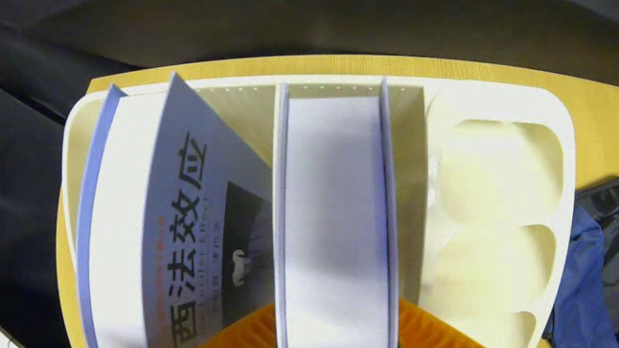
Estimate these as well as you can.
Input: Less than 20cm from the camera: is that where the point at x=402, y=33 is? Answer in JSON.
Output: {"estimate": false}
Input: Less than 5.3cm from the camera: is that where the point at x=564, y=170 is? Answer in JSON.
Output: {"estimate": false}
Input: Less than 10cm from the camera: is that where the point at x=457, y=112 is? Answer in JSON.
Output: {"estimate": false}
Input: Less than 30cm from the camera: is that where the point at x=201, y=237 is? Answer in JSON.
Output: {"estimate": true}
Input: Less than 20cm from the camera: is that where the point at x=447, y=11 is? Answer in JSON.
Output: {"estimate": false}
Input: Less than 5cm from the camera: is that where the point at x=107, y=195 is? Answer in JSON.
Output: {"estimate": false}
